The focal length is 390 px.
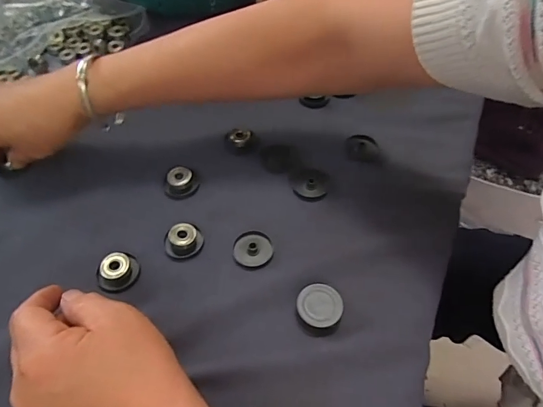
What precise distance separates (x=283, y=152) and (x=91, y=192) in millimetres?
180

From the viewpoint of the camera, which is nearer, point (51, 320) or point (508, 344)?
point (51, 320)

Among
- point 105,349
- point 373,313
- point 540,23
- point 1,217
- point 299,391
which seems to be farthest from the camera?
point 1,217

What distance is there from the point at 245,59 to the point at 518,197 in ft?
2.12

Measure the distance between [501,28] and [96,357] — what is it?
0.26 m

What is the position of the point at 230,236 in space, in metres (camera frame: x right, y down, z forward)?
(-0.034, 0.028, 0.328)

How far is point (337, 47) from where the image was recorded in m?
0.28

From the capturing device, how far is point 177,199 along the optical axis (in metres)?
0.35

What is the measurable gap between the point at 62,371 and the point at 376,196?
268 mm

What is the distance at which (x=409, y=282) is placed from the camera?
29.6cm

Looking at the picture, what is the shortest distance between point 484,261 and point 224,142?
0.32m

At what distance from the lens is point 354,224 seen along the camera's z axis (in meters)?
0.33

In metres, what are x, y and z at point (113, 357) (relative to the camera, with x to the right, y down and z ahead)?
(-0.084, 0.081, 0.206)

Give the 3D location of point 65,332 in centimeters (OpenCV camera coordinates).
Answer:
(-11.3, 7.1, 21.3)

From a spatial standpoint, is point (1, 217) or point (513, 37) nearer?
point (513, 37)

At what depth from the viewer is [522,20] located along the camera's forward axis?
18.9 centimetres

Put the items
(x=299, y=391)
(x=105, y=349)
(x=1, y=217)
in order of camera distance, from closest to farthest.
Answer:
(x=105, y=349), (x=299, y=391), (x=1, y=217)

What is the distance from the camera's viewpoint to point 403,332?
10.68 inches

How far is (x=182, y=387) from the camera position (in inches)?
8.46

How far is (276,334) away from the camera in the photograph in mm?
270

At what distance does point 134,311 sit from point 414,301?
0.633 feet

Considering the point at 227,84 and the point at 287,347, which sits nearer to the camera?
the point at 287,347

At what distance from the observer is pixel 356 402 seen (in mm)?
248
